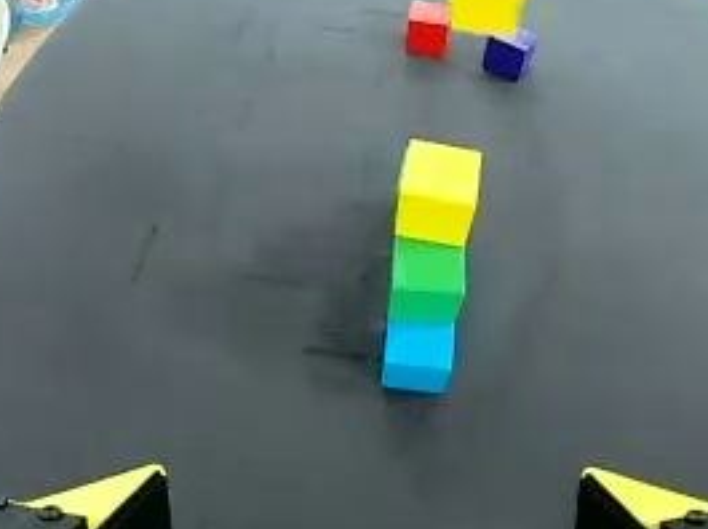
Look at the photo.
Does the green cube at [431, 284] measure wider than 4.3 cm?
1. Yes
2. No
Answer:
2
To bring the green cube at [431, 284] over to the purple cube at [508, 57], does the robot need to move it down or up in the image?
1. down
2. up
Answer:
2
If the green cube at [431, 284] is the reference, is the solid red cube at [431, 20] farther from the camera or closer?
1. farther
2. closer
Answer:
1
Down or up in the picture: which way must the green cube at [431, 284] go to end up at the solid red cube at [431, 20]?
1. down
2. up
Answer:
2
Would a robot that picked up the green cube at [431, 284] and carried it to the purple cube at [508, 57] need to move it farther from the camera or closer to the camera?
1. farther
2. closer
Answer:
1
